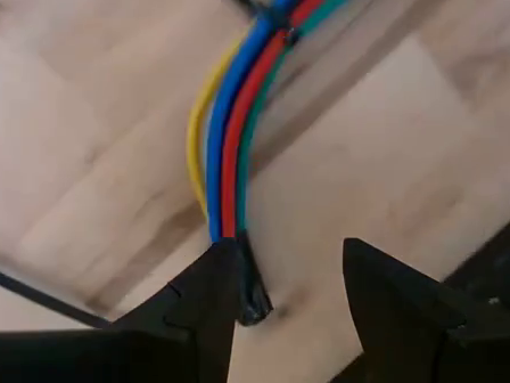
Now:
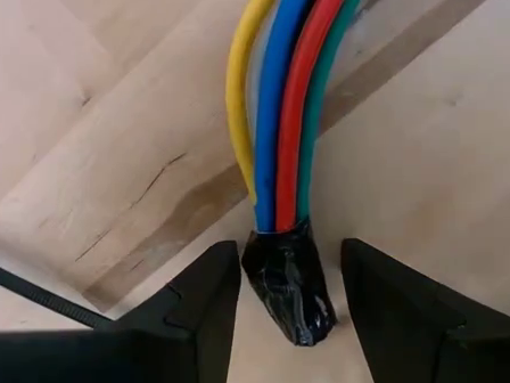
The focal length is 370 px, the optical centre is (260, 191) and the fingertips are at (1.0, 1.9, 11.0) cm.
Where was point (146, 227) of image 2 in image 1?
[134, 248]
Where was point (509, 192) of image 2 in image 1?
[387, 206]
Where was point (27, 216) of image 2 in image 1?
[47, 246]
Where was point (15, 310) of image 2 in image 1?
[34, 318]
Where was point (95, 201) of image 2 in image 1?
[97, 232]
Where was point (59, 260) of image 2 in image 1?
[70, 278]
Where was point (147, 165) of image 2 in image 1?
[135, 202]
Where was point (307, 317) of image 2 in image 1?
[248, 300]
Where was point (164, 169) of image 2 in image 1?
[147, 203]
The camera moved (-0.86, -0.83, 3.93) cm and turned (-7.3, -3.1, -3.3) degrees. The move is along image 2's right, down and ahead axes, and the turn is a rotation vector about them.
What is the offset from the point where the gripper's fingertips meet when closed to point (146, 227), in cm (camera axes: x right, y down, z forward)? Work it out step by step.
Same point in image 1: (134, 248)
Lens distortion: small
With the camera's turn undone = (134, 248) rotated by (7.3, 3.1, 3.3) degrees = (155, 193)
Parallax in y = 193 - 227 = -34 px
Pixels from centre = 193 - 191 = 2 px
Depth = (focal length * move down - pixels from centre * move ahead) / parallax = (370 * (-0.83) - 2 * 3.93) / (-34) = (-307.1 - 7.86) / (-34) = -314.96 / (-34) = 9.3 cm
Right of the camera = (x - centre x) * depth / focal length = (146 - 260) * 9.3 / 370 = -2.9 cm
Down from the camera = (y - centre y) * depth / focal length = (227 - 191) * 9.3 / 370 = 0.9 cm
Offset = (right, down, depth) - fingertips = (-2.9, 0.9, 9.3) - (1.0, 1.9, 11.0) = (-3.9, -1.0, -1.7) cm
Between the fingers? maybe
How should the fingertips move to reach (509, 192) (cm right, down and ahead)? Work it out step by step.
Same point in image 1: (387, 206)
Lens distortion: small
With the camera's turn undone = (387, 206) rotated by (7.3, 3.1, 3.3) degrees = (410, 167)
Parallax in x = 410 - 509 = -99 px
Pixels from centre = 410 - 260 = 150 px
Depth = (focal length * move right - pixels from centre * move ahead) / parallax = (370 * (-0.86) - 150 * 3.93) / (-99) = (-318.2 - 589.5) / (-99) = -907.7 / (-99) = 9.2 cm
Right of the camera = (x - centre x) * depth / focal length = (509 - 260) * 9.2 / 370 = 6.2 cm
Down from the camera = (y - centre y) * depth / focal length = (192 - 191) * 9.2 / 370 = 0.0 cm
Offset = (right, down, depth) - fingertips = (6.2, 0.0, 9.2) - (1.0, 1.9, 11.0) = (5.2, -1.9, -1.8) cm
Between the fingers? no
